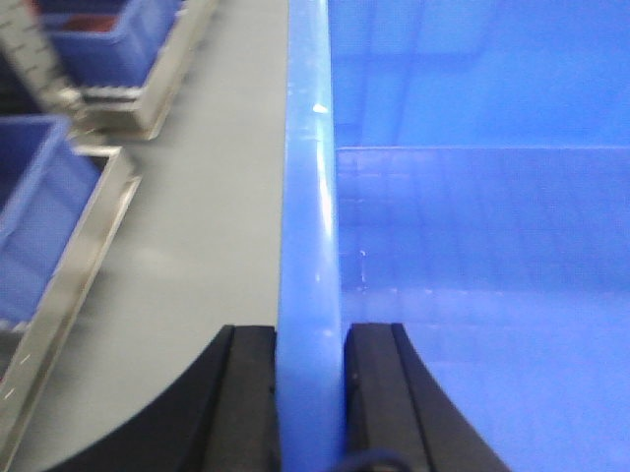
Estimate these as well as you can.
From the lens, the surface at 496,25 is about 0.267 m away.
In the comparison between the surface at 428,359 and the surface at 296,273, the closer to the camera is the surface at 296,273.
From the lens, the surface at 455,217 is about 0.318 m away.
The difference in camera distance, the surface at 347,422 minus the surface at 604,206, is -0.238 m.
